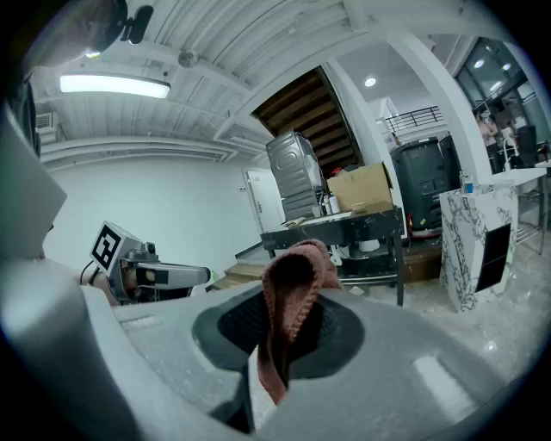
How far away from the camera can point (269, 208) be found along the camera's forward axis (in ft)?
12.405

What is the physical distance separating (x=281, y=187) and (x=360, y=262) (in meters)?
1.317

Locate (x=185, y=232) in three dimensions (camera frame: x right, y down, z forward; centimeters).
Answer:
(-161.7, 29.0, 200.4)

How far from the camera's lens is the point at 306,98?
1.667m

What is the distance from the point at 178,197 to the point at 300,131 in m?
2.628

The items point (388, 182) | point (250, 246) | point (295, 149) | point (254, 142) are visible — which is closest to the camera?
point (388, 182)

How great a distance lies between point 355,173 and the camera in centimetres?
103.6

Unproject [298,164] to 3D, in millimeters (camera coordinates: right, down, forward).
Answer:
(262, -666, 1578)

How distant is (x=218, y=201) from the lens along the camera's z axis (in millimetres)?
2626

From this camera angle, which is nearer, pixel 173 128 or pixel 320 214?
pixel 320 214

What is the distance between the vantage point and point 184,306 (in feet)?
0.161

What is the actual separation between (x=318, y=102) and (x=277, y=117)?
747mm

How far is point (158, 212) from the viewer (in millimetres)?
1717

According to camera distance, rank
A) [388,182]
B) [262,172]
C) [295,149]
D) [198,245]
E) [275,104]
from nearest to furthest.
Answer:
[388,182] < [295,149] < [275,104] < [198,245] < [262,172]

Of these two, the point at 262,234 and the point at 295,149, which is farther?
the point at 295,149

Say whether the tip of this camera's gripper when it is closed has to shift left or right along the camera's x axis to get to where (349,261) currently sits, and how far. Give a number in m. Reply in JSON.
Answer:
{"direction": "right", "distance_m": 0.705}

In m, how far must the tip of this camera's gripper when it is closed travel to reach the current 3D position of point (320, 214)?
1.219

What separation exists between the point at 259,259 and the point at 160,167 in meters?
2.504

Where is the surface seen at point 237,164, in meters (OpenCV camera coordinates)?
(-1.062, -1.356, 3.212)

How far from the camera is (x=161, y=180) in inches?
70.97

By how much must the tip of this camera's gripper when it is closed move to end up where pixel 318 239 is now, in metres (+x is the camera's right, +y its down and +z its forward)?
(0.278, 0.100, 0.718)

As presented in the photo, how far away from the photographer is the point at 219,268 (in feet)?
7.601

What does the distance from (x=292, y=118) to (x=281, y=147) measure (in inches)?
37.19

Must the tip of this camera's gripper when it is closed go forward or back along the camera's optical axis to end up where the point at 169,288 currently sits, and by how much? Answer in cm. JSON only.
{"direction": "forward", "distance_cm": 2.8}

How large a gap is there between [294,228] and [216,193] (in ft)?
7.549

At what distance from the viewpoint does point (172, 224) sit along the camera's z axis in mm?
1863
